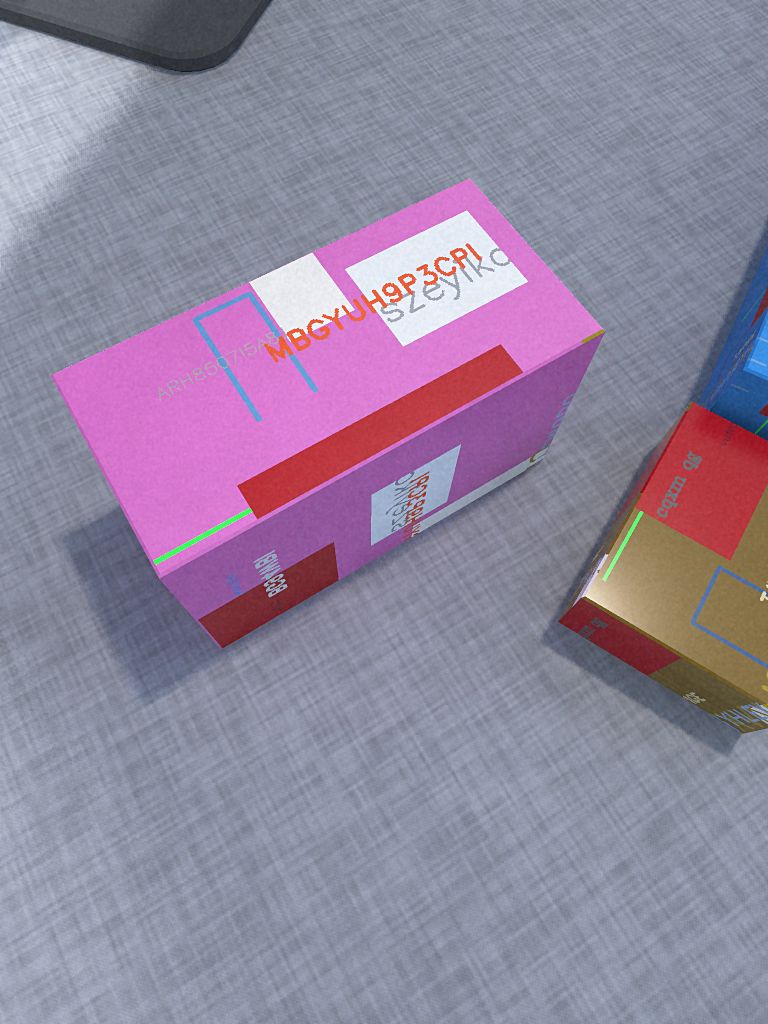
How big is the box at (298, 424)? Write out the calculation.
True size ~ 13.3 cm
Edge pixels: (126, 517), (562, 283)
Size in pixels = sqrt((562 - 126)**2 + (517 - 283)**2) = 495 px
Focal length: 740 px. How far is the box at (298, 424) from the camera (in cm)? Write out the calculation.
Distance = focal length * true size / size in pixels = 740 * 13.3 / 495 = 19.9 cm
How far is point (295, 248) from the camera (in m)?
0.312
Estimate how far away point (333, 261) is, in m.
0.209
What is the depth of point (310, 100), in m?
0.346
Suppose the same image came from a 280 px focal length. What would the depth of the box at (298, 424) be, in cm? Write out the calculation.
Distance = focal length * true size / size in pixels = 280 * 13.3 / 495 = 7.5 cm
